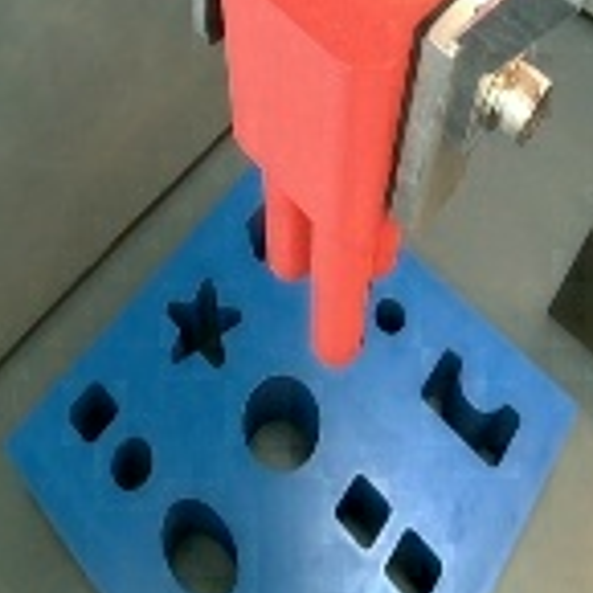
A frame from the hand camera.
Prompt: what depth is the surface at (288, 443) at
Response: I'd say 16.0 inches.

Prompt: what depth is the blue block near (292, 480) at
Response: I'd say 13.7 inches.

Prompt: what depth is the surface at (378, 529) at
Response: I'd say 14.4 inches.

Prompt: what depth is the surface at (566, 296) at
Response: I'd say 17.1 inches.

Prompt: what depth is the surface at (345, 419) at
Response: I'd say 14.3 inches.

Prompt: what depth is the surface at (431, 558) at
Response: I'd say 13.5 inches.

